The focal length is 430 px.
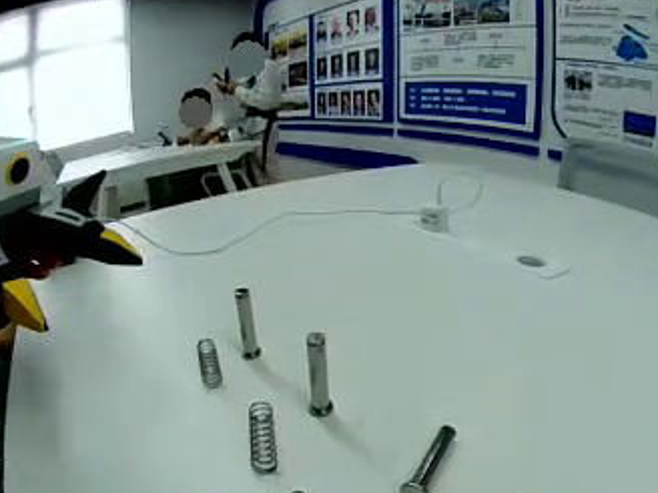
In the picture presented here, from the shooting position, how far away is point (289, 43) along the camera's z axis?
4136mm

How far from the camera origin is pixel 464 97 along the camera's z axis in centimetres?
252.7

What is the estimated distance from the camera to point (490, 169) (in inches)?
98.98

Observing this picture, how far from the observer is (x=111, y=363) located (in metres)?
0.330

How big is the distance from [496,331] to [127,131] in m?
4.731

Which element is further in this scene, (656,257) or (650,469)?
(656,257)

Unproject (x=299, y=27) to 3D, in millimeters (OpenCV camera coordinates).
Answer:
(-338, -2268, 3935)

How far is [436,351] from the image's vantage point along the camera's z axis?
328 millimetres

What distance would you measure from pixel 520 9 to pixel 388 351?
8.048 ft

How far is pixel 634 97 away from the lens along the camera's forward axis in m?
1.596

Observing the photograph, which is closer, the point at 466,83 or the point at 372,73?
the point at 466,83

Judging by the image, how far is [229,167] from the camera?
2558 mm

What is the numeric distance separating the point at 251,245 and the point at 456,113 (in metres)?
2.393

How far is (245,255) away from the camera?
0.564 metres

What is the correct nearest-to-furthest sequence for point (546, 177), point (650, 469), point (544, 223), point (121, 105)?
1. point (650, 469)
2. point (544, 223)
3. point (546, 177)
4. point (121, 105)

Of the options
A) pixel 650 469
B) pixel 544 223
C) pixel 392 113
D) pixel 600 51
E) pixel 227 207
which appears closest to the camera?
pixel 650 469

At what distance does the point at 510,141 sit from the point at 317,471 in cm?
250.3

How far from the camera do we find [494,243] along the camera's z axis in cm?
57.7

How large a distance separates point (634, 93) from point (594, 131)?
1.063ft

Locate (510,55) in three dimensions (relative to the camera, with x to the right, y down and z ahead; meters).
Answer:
(1.019, -1.167, 2.150)

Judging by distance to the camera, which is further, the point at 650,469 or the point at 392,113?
the point at 392,113

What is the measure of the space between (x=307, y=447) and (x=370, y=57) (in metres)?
3.408

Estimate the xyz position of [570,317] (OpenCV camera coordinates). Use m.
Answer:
(0.239, 0.065, 0.367)
